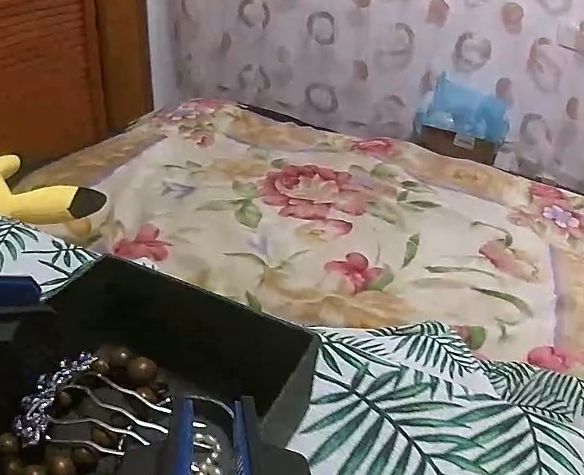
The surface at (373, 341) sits 54 centimeters from the camera.
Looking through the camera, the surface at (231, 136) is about 130 centimeters away.
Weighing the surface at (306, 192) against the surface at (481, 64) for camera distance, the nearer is the surface at (306, 192).
